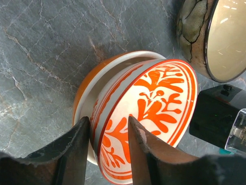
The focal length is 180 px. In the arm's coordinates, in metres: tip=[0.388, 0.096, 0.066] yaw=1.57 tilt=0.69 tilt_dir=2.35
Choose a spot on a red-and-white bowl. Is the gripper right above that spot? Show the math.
Red-and-white bowl: pixel (155, 93)
Where the gripper would land: (82, 97)
Gap right in the image ~ 0.061 m
Gap up in the image ~ 0.008 m
Image right, in the arm's axes = (cos(yaw), sin(yaw)) = (cos(1.57), sin(1.57)) = (0.001, 1.000)
Image up, in the arm's axes = (-sin(yaw), cos(yaw)) = (-1.000, 0.001)
Move = gap right * image right + gap up * image up = 0.061 * (0.001, 1.000) + 0.008 * (-1.000, 0.001) = (-0.008, 0.061) m
Target = tip + move = (0.388, 0.096) + (-0.008, 0.061) = (0.380, 0.157) m
Distance to move = sqrt((-0.008)**2 + 0.061**2) = 0.062 m
Lined up (within 0.02 m)? 0.062 >= 0.02, so no
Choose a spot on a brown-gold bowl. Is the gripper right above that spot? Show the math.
Brown-gold bowl: pixel (236, 32)
Where the gripper would land: (82, 97)
Gap right in the image ~ 0.192 m
Gap up in the image ~ 0.063 m
Image right, in the arm's axes = (cos(yaw), sin(yaw)) = (cos(1.57), sin(1.57)) = (0.001, 1.000)
Image up, in the arm's axes = (-sin(yaw), cos(yaw)) = (-1.000, 0.001)
Move = gap right * image right + gap up * image up = 0.192 * (0.001, 1.000) + 0.063 * (-1.000, 0.001) = (-0.063, 0.192) m
Target = tip + move = (0.388, 0.096) + (-0.063, 0.192) = (0.325, 0.288) m
Distance to move = sqrt((-0.063)**2 + 0.192**2) = 0.202 m
Lined up (within 0.02 m)? 0.202 >= 0.02, so no
